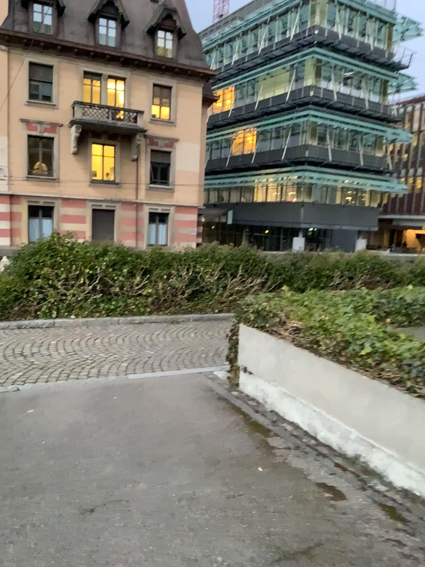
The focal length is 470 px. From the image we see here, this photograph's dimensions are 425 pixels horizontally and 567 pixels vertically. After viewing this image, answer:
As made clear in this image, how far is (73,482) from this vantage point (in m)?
2.86

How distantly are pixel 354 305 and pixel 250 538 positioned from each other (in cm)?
238

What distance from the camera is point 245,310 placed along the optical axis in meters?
4.53

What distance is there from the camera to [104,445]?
3379 mm

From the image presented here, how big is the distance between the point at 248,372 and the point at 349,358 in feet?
4.45

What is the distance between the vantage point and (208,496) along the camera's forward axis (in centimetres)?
276

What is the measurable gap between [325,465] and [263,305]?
5.23ft

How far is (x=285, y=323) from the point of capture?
160 inches

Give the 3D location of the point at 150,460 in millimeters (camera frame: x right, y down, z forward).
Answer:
(-413, 1238, 3176)

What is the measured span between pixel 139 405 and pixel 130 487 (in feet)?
4.50

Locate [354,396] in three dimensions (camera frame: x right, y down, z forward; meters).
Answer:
(0.98, 0.82, 3.22)

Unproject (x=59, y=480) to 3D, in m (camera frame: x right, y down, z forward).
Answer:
(-0.93, 1.25, 2.88)

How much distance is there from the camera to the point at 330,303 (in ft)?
13.9

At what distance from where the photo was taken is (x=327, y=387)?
347 cm

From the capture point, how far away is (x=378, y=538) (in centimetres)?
244

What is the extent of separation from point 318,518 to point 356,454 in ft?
2.58

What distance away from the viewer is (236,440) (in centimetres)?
356
